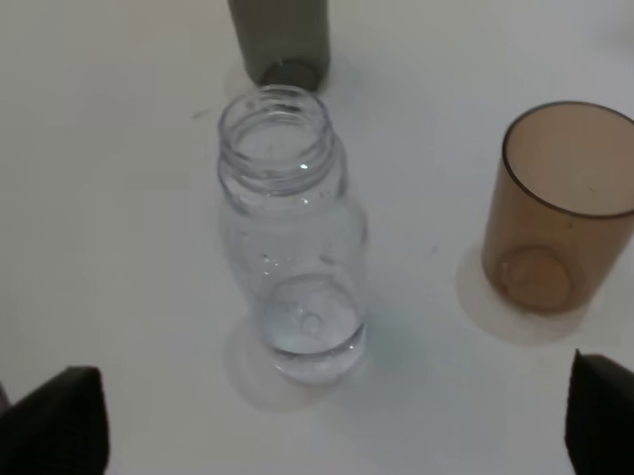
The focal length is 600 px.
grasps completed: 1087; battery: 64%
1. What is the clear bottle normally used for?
Holding liquids
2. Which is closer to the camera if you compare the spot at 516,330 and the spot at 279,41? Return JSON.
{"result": "spot at 516,330"}
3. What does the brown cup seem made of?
Translucent plastic or glass
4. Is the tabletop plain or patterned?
Plain
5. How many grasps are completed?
1087 grasps
